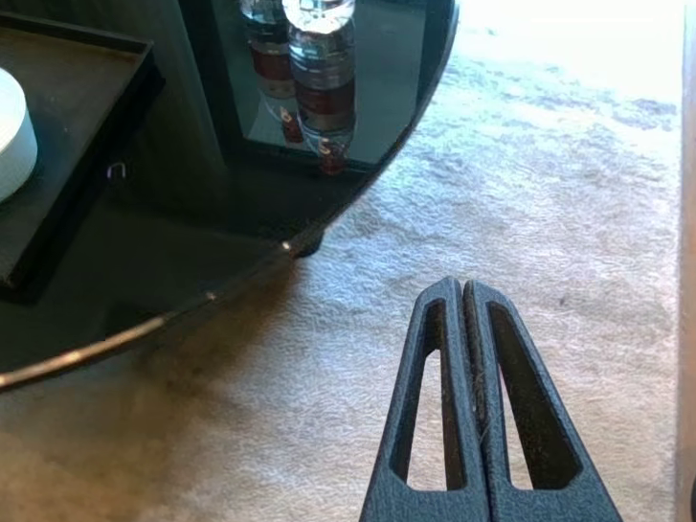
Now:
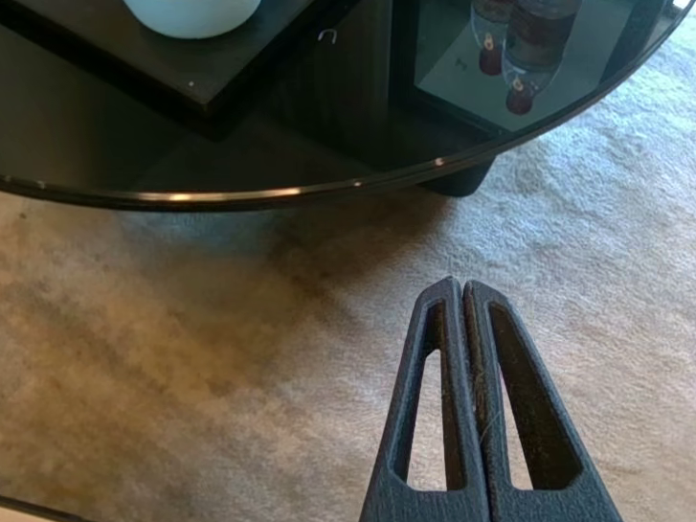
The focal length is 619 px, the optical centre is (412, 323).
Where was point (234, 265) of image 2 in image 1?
[100, 390]
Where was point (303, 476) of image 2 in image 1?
out of view
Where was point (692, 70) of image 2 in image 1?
[486, 79]
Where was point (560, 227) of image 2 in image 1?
[409, 257]
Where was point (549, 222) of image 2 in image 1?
[397, 256]
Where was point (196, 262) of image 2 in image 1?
[60, 399]
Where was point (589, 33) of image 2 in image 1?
[365, 104]
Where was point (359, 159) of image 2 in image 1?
[179, 287]
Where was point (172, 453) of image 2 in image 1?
out of view
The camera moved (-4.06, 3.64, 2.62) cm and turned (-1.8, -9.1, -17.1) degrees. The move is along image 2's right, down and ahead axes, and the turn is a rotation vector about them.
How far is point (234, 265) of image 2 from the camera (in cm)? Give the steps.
Match in image 1: (100, 390)
Lens distortion: small
Without the rotation = (100, 390) rotated by (1.8, 9.1, 17.1) degrees = (211, 292)
Shift in y = 292 - 265 = 27 px
Pixels from centre = 292 - 323 = -31 px
Depth = (focal length * move down - pixels from centre * move ahead) / shift = (619 * 3.64 - (-31) * 2.62) / 27 = (2253.16 - (-81.22)) / 27 = 2334.38 / 27 = 86.5 cm
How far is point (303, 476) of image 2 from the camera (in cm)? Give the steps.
Match in image 1: out of view, so can't triangulate
Depth ≈ 74.6 cm
